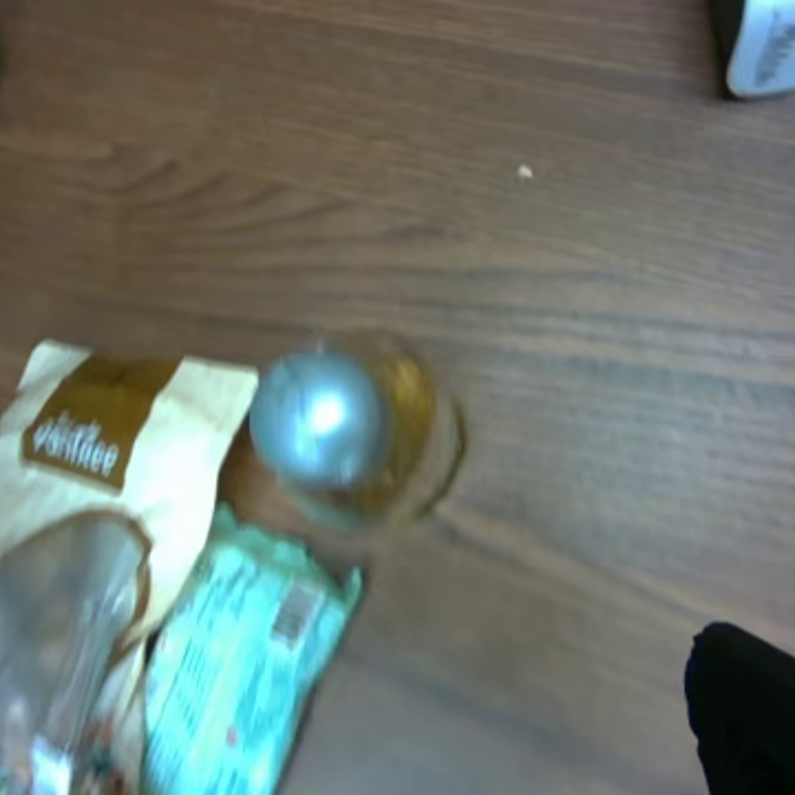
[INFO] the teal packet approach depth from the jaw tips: 0.16 metres
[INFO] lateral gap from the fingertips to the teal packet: Left: 0.04 metres
